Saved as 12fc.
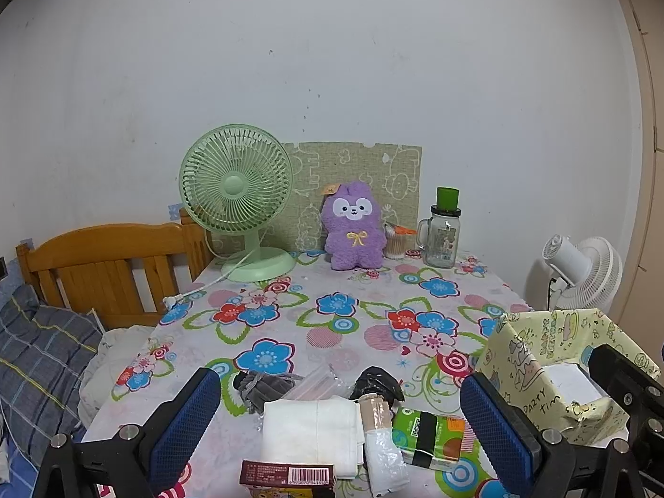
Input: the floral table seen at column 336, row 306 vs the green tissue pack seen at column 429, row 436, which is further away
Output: The floral table
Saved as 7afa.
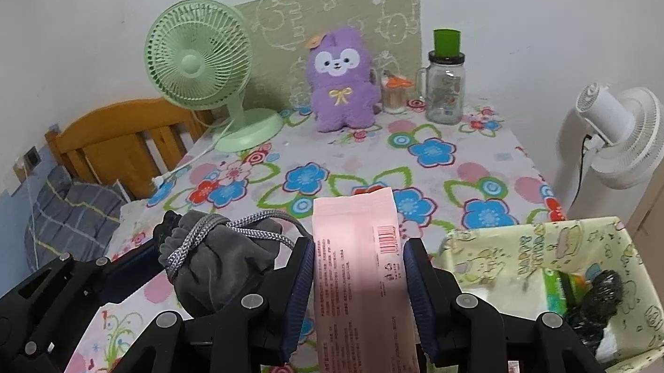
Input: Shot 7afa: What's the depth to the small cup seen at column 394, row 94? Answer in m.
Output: 0.592 meters
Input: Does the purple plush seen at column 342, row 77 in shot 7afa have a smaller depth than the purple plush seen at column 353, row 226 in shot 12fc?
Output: Yes
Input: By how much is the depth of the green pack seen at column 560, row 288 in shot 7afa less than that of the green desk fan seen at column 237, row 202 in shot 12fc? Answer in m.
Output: 0.282 meters
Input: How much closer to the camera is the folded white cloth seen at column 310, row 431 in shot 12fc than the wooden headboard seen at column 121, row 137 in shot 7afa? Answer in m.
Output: 0.486 meters
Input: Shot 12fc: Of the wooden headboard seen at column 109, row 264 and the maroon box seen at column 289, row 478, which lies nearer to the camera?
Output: The maroon box
